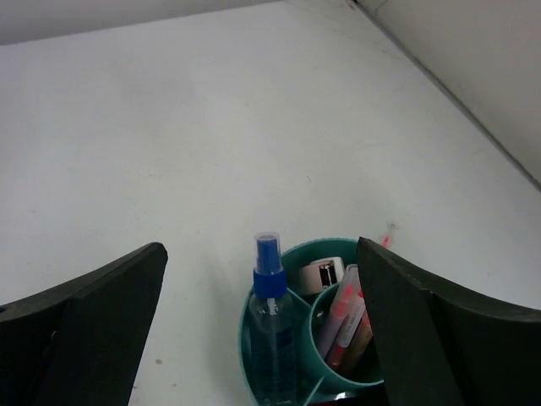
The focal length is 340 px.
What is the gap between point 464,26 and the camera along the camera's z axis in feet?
1.582

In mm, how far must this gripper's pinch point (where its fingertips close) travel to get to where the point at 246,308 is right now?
103

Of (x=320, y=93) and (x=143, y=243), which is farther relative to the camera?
(x=320, y=93)

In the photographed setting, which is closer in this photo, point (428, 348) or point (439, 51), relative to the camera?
point (428, 348)

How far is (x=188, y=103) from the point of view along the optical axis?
1.523ft

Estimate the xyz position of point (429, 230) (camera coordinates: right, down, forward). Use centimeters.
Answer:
(18.0, 2.9, 38.0)

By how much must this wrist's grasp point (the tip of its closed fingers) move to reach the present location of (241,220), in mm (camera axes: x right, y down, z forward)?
(-29, -3, 222)

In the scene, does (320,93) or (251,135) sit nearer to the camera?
(251,135)

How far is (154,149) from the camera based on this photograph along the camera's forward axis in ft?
1.370

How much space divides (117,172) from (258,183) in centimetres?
16.9

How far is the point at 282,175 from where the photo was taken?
1.338 ft

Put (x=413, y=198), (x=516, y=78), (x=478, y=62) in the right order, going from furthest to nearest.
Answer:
(x=478, y=62)
(x=516, y=78)
(x=413, y=198)

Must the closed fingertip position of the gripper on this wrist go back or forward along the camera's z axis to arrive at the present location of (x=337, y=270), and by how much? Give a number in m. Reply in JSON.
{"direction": "forward", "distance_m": 0.102}

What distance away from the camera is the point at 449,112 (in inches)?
19.27

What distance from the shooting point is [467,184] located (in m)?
0.420

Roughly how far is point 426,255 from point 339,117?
0.220 m

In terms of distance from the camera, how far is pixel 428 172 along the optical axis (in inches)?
16.80

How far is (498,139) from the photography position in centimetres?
48.3

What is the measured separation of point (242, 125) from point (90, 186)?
0.660 ft

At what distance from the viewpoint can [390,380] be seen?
0.357 feet

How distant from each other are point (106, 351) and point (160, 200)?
11.66 inches

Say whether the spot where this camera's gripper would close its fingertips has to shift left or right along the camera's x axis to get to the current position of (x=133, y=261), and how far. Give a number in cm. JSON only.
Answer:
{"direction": "left", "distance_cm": 4.3}

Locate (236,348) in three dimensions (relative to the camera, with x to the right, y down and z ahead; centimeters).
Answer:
(-3.2, 12.9, 30.1)

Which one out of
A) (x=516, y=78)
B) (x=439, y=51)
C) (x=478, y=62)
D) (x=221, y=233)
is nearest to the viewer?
(x=221, y=233)

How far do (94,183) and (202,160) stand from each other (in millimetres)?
127

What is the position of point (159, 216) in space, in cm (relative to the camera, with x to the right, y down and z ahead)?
(-12.4, 1.2, 36.8)

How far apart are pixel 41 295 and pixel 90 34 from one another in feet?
1.947
